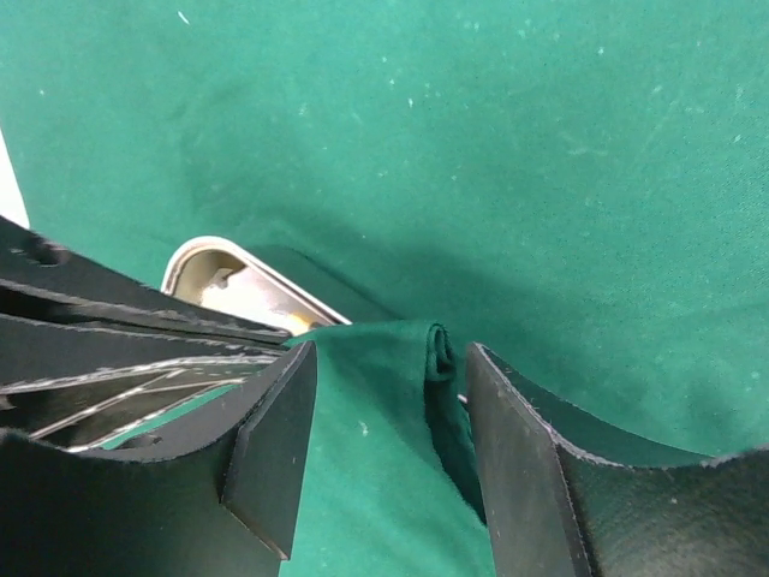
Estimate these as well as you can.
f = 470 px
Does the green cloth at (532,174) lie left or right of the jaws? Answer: Hmm, right.
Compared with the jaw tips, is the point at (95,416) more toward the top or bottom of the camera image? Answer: The point at (95,416) is closer to the bottom edge than the jaw tips.
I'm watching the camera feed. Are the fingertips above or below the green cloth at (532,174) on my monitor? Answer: The fingertips appear below the green cloth at (532,174) in the image.
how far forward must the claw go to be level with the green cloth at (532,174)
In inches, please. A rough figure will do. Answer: Around 3 inches forward.
